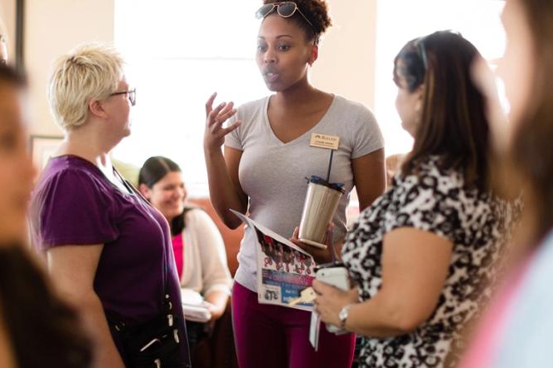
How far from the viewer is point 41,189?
1.77 m

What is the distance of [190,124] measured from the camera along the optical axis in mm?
5413

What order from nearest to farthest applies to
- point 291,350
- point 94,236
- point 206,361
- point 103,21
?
point 94,236, point 291,350, point 206,361, point 103,21

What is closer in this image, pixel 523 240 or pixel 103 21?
pixel 523 240

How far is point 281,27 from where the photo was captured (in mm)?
2261

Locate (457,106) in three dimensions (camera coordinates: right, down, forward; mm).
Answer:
(330, -142, 1450)

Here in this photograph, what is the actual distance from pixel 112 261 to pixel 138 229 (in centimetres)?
10

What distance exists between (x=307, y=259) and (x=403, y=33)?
3614mm

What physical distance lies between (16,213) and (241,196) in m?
1.54

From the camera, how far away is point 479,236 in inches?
56.6

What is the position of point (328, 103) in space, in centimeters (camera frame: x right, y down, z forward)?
(15, -23, 226)

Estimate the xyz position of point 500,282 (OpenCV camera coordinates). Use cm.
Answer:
(42, 18, 148)

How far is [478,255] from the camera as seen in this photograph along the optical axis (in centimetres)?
145

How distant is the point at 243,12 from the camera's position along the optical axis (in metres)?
5.35

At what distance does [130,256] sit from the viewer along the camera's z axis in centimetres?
181

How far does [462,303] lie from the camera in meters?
1.46

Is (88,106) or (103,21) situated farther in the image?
(103,21)

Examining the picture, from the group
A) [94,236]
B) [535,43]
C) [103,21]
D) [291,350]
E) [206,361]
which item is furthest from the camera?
[103,21]

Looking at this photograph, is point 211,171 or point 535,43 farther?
point 211,171

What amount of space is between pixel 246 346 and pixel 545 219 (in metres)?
1.56

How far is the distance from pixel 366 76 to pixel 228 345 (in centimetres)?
230

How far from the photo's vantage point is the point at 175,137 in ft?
17.7

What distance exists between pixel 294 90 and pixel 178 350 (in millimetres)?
831
